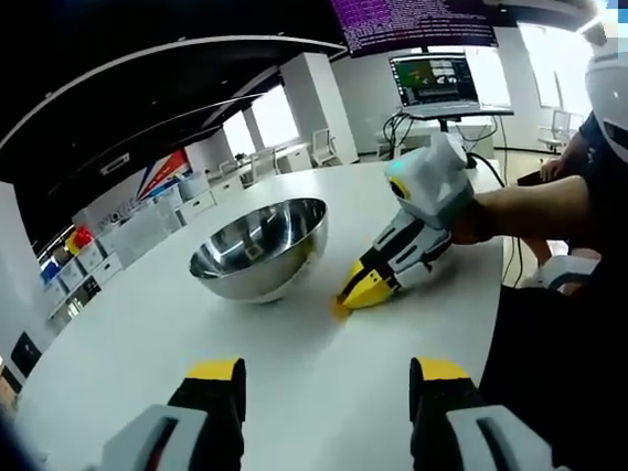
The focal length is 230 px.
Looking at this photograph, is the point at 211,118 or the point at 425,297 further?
the point at 211,118

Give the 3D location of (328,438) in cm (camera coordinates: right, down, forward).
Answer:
(0.8, 15.3, 12.7)

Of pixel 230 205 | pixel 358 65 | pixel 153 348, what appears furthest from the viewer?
pixel 358 65

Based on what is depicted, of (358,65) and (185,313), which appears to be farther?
(358,65)

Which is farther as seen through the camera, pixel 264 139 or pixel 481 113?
pixel 264 139

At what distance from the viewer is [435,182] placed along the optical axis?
7.25 inches

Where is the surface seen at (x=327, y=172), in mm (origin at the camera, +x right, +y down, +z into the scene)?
(54, -269, 972)

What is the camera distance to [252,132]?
5802 mm

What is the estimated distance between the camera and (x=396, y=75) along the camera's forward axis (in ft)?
2.290

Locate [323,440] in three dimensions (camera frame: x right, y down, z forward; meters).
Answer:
(0.004, 0.155, 0.126)

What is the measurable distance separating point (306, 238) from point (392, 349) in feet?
0.450

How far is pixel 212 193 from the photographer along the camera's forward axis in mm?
2349

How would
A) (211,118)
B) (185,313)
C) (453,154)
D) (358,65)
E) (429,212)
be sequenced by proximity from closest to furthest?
1. (453,154)
2. (429,212)
3. (185,313)
4. (358,65)
5. (211,118)

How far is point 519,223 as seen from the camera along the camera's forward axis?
0.196m

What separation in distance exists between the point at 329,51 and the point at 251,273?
521.6 centimetres

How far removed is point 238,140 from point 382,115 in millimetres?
4076

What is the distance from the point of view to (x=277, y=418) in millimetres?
153

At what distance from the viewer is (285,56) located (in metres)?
3.541

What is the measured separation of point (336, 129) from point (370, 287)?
4461mm

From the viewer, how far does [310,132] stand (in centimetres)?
438.7

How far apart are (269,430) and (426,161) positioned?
0.271 meters

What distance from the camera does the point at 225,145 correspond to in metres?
6.268

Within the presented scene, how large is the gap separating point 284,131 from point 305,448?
583.8cm
